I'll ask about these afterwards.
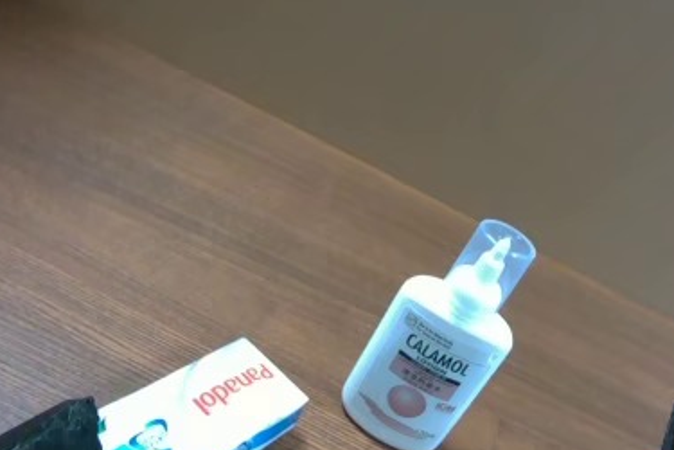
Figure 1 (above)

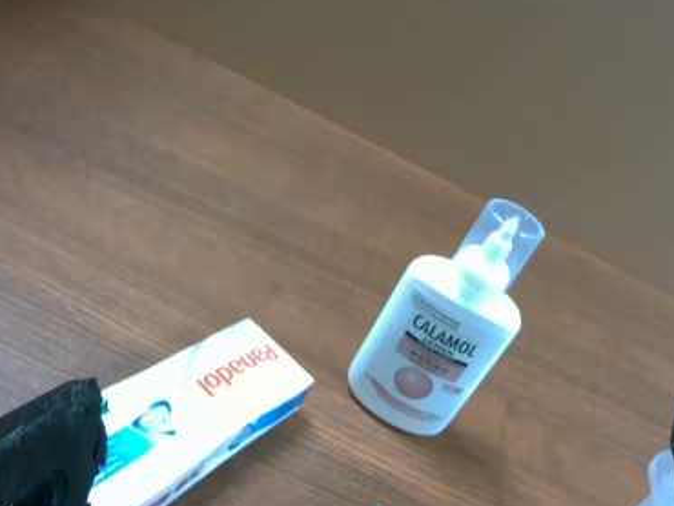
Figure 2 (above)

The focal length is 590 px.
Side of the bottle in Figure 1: right.
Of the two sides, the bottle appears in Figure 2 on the right.
